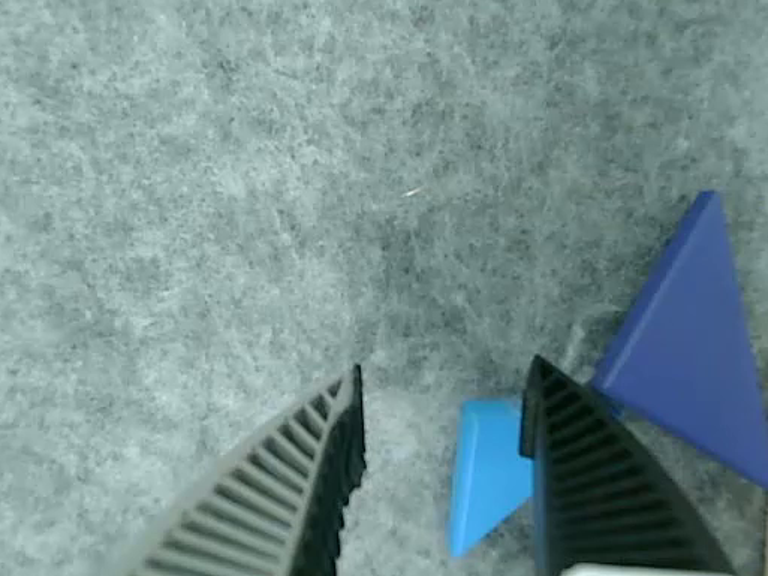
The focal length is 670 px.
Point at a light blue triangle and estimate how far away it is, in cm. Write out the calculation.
Location: (487, 470)
Edge pixels: (491, 400), (491, 531)
Span in pixels = 531 - 400 = 131 px
Physical span ≈ 3.0 cm
Depth = focal length * physical span / span in pixels = 670 * 3.0 / 131 = 15.3 cm
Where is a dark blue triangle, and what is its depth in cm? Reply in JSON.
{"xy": [693, 335], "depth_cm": 14.0}
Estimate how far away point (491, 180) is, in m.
0.144
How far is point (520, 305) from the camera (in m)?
0.148
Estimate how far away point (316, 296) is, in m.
0.146
